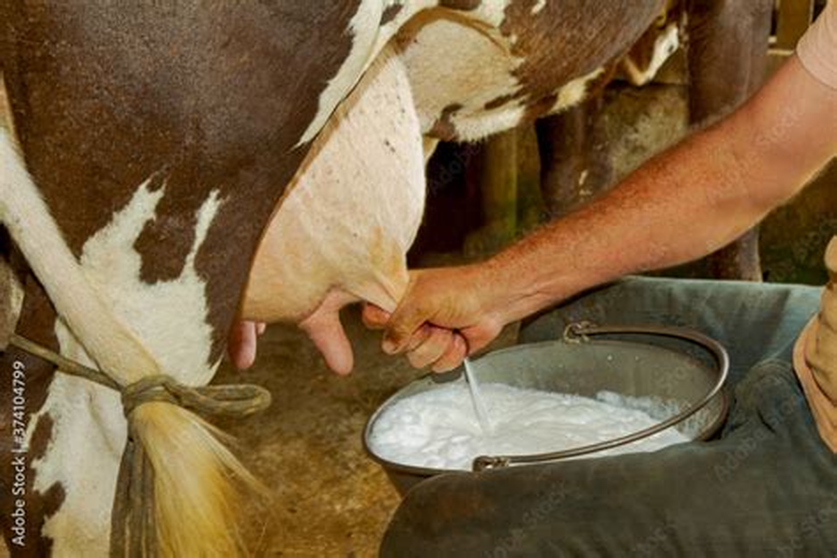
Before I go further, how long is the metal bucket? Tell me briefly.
End to end, the metal bucket spans about 0.30 m.
